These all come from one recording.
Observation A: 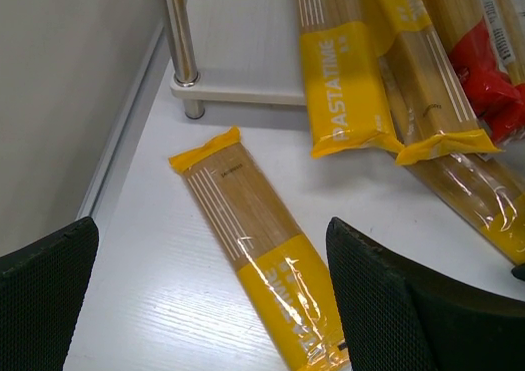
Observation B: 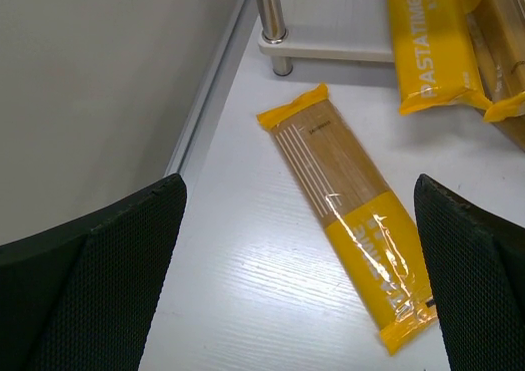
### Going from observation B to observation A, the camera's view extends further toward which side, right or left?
right

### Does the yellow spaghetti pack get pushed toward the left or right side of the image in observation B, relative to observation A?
right

